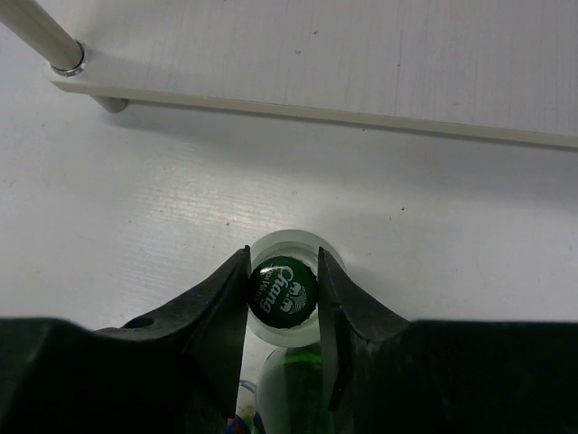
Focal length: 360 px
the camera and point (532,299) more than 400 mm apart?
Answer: Nope
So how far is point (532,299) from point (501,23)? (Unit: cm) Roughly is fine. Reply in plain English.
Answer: Point (532,299) and point (501,23) sit about 22 cm from each other.
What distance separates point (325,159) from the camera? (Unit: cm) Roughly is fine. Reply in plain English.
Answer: The camera sees point (325,159) at a depth of 31 cm.
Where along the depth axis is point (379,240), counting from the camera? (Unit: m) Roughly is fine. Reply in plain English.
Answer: The distance between the lens and point (379,240) is 0.30 m.
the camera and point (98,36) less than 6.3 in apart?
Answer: Nope
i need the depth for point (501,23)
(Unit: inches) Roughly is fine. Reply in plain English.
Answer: Point (501,23) sits 10 in from the camera.
